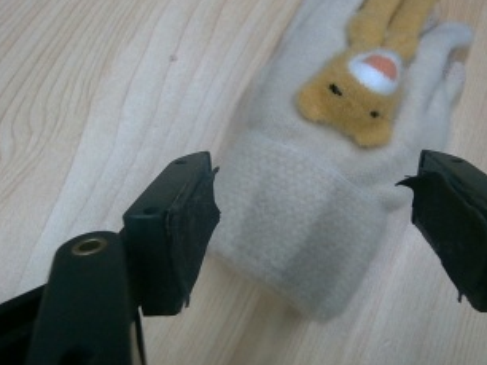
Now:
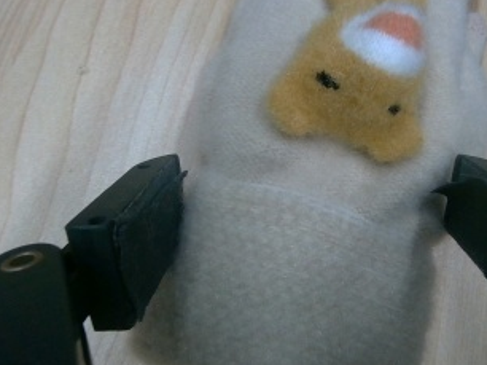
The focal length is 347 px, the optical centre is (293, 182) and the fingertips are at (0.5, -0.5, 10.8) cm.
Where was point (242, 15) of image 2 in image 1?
[290, 40]
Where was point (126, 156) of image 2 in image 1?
[195, 123]
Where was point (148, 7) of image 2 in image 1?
[224, 20]
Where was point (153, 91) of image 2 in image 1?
[219, 80]
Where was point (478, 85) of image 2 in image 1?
[442, 112]
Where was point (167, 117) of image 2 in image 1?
[227, 99]
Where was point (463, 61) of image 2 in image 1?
[435, 94]
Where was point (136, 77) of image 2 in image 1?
[209, 67]
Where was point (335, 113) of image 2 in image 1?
[337, 110]
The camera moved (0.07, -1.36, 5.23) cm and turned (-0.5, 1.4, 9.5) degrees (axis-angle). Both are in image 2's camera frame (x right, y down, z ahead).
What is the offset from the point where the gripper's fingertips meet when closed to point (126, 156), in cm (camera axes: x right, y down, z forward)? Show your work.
In image 1: (195, 123)
Lens distortion: small
Without the rotation = (195, 123) rotated by (0.5, -1.4, -9.5) degrees = (177, 137)
Shift in x = 177 − 126 = 51 px
Pixels from centre = 177 − 293 = -116 px
Depth = (focal length × move right − pixels from centre × move ahead) / shift = (347 × 0.07 − (-116) × 5.23) / 51 = (24.29 − (-606.68)) / 51 = 630.97 / 51 = 12.4 cm
Right of the camera = (x − centre x) × depth / focal length = (126 − 293) × 12.4 / 347 = -6.0 cm
Down from the camera = (y − centre y) × depth / focal length = (156 − 182) × 12.4 / 347 = -0.9 cm
Offset = (right, down, depth) − fingertips = (-6.0, -0.9, 12.4) − (0.5, -0.5, 10.8) = (-6.5, -0.4, 1.6) cm
Between the fingers? no
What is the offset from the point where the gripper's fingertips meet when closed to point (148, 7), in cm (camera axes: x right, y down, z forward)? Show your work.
In image 1: (224, 20)
Lens distortion: small
Without the rotation = (224, 20) rotated by (0.5, -1.4, -9.5) degrees = (189, 30)
Shift in x = 189 − 148 = 41 px
Pixels from centre = 189 − 293 = -104 px
Depth = (focal length × move right − pixels from centre × move ahead) / shift = (347 × 0.07 − (-104) × 5.23) / 41 = (24.29 − (-543.92)) / 41 = 568.21 / 41 = 13.9 cm
Right of the camera = (x − centre x) × depth / focal length = (148 − 293) × 13.9 / 347 = -5.8 cm
Down from the camera = (y − centre y) × depth / focal length = (7 − 182) × 13.9 / 347 = -7.0 cm
Offset = (right, down, depth) − fingertips = (-5.8, -7.0, 13.9) − (0.5, -0.5, 10.8) = (-6.3, -6.5, 3.1) cm
Between the fingers? no
